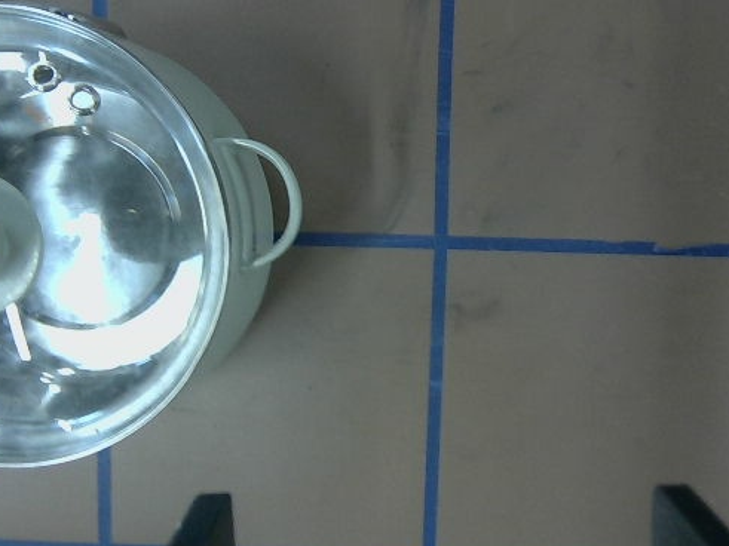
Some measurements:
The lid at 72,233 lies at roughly 42 cm from the camera.
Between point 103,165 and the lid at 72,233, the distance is 5 cm.
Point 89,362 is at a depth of 43 cm.
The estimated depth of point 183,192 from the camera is 42 cm.
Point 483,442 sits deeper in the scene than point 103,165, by 9 cm.
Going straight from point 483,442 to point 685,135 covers 26 cm.
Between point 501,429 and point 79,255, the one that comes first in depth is point 79,255.
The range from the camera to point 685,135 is 47 cm.
